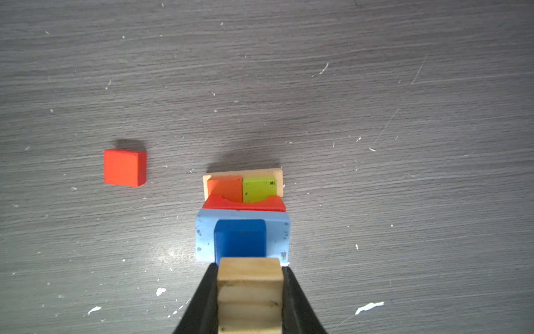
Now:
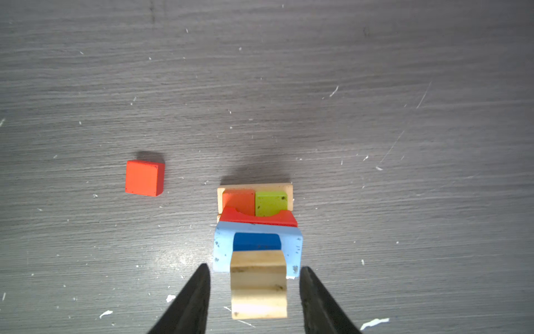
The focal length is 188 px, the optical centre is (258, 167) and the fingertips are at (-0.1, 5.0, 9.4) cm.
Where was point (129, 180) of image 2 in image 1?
[107, 170]
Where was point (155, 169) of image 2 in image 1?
[135, 157]
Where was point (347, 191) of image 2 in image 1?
[340, 175]
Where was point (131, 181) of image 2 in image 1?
[110, 172]
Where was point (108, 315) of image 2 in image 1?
[96, 311]
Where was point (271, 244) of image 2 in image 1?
[256, 230]
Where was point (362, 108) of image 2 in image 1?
[354, 86]
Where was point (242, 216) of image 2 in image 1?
[227, 203]
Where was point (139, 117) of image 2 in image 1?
[116, 102]
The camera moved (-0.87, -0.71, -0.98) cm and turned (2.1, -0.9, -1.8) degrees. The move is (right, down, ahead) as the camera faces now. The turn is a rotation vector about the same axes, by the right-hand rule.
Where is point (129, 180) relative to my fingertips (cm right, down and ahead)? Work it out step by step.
Match in image 1: (107, 170)
Lens distortion: small
With the camera's turn undone = (107, 170) rotated by (-2.1, 0.9, 1.8) degrees = (112, 172)
Parallax in x = 112 - 129 = -17 px
Pixels from centre = 112 - 258 = -146 px
Depth = (focal length × move right - pixels from centre × move ahead) / parallax = (188 × (-0.87) - (-146) × (-0.98)) / (-17) = (-163.56 - 143.08) / (-17) = -306.64 / (-17) = 18.0 cm
Right of the camera = (x - centre x) × depth / focal length = (129 - 258) × 18.0 / 188 = -12.4 cm
Down from the camera = (y - centre y) × depth / focal length = (180 - 167) × 18.0 / 188 = 1.2 cm
Offset = (right, down, depth) - fingertips = (-12.4, 1.2, 18.0) - (-0.1, 5.0, 9.4) = (-12.3, -3.8, 8.6) cm
Would closing now pinch that exact spot? no
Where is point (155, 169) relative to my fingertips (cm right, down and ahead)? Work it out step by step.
Match in image 1: (135, 157)
Lens distortion: small
With the camera's turn undone = (135, 157) rotated by (-2.1, 0.9, 1.8) degrees = (140, 160)
Parallax in x = 140 - 155 = -15 px
Pixels from centre = 140 - 258 = -118 px
Depth = (focal length × move right - pixels from centre × move ahead) / parallax = (188 × (-0.87) - (-118) × (-0.98)) / (-15) = (-163.56 - 115.64) / (-15) = -279.2 / (-15) = 18.6 cm
Right of the camera = (x - centre x) × depth / focal length = (155 - 258) × 18.6 / 188 = -10.2 cm
Down from the camera = (y - centre y) × depth / focal length = (169 - 167) × 18.6 / 188 = 0.2 cm
Offset = (right, down, depth) - fingertips = (-10.2, 0.2, 18.6) - (-0.1, 5.0, 9.4) = (-10.1, -4.8, 9.2) cm
Would closing now pinch that exact spot? no
